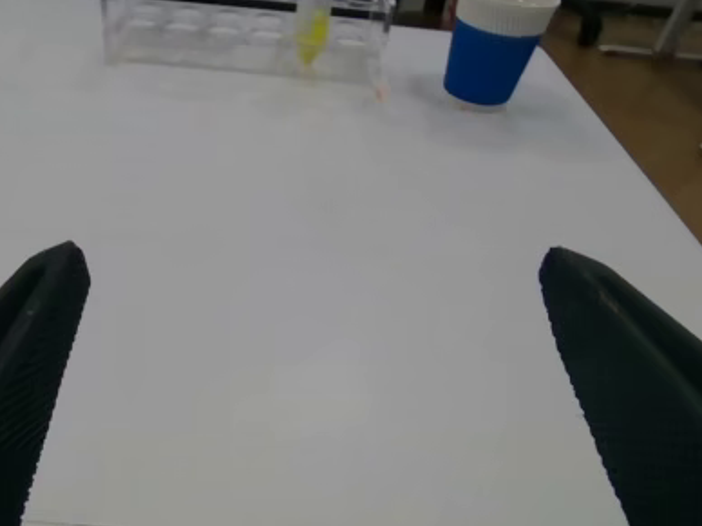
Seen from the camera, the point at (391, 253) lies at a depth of 35.8 cm.
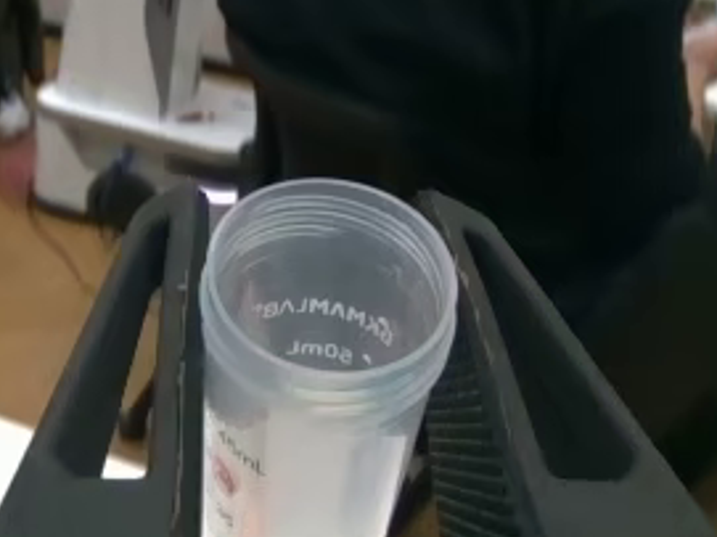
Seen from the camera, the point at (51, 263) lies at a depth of 187.3 cm.
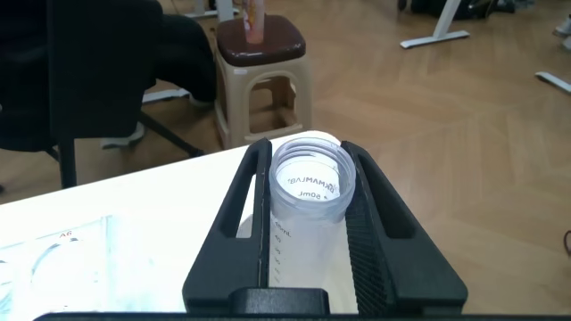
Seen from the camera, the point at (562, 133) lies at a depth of 139.6 cm.
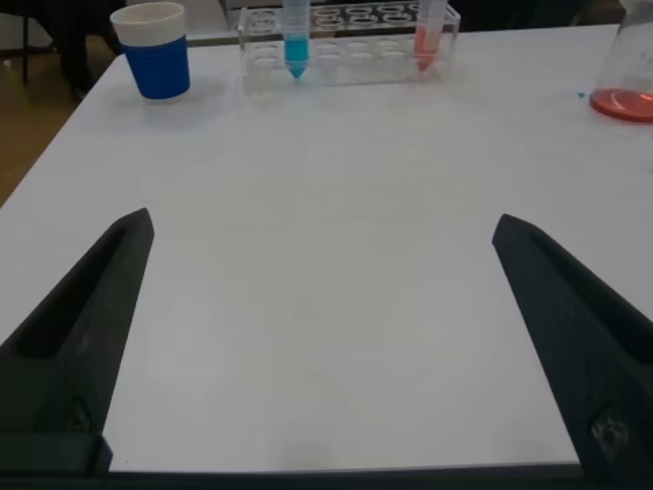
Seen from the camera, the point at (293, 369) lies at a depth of 24.7 cm.
